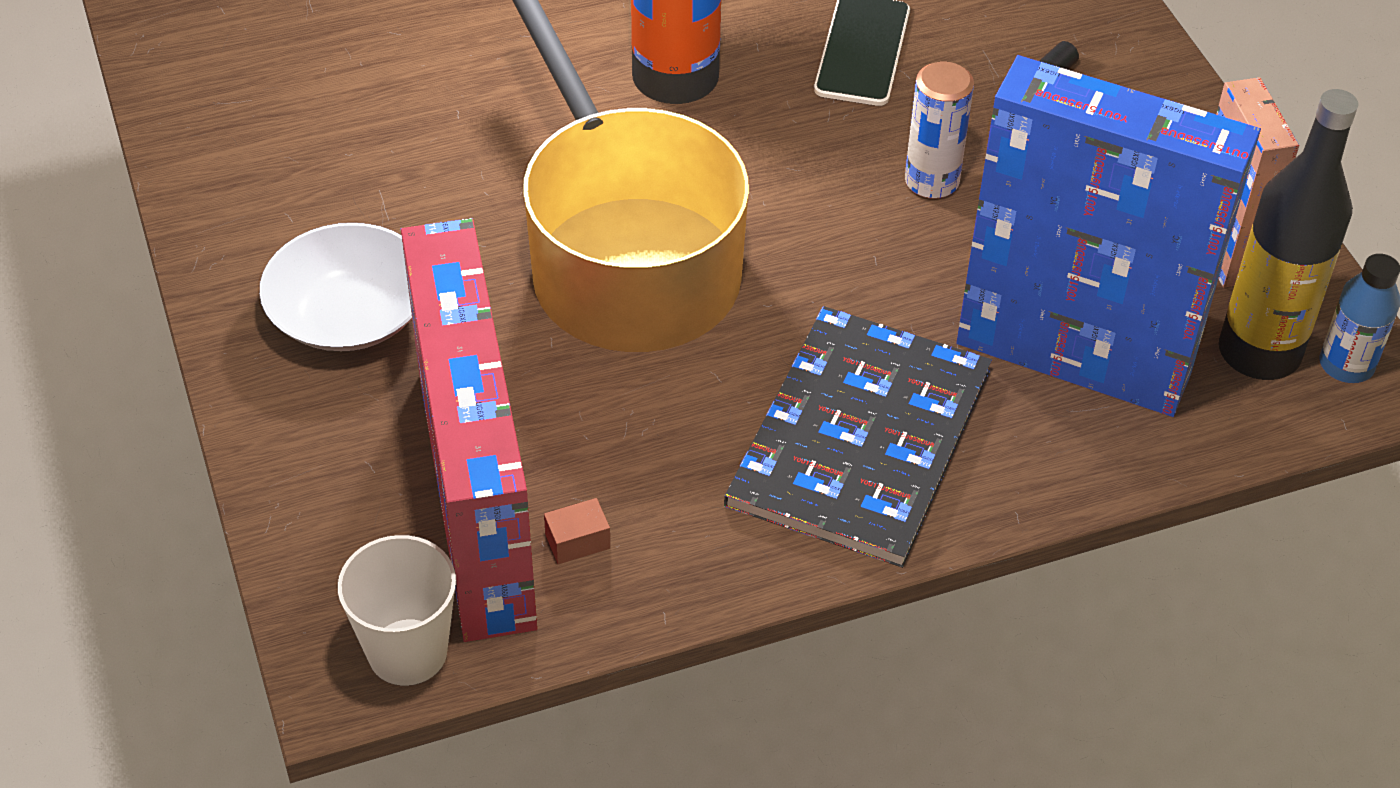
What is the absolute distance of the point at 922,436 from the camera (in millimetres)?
1904

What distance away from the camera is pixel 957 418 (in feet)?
6.292

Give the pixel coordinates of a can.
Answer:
[938, 129]

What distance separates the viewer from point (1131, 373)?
1925mm

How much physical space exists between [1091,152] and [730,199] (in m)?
0.391

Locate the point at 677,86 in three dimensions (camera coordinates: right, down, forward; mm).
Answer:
(-22, -304, 2176)

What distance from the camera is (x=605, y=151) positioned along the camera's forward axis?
2.049 metres

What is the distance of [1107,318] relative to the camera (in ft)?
6.197

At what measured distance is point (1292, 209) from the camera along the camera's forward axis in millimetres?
1826

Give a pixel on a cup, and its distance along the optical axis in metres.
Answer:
(400,599), 1.772 metres

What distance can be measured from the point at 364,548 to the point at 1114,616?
127.4 cm

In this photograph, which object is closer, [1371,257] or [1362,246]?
[1371,257]

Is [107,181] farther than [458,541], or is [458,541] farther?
[107,181]

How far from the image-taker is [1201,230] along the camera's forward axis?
5.814 feet

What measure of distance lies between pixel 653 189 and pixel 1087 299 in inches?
17.50

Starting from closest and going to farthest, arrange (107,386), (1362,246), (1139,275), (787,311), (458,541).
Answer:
(458,541) → (1139,275) → (787,311) → (107,386) → (1362,246)

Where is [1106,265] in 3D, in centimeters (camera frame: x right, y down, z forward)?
(34.1, -10.8, 184.5)

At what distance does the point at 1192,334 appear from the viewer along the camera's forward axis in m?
1.860

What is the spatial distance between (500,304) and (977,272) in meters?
0.437
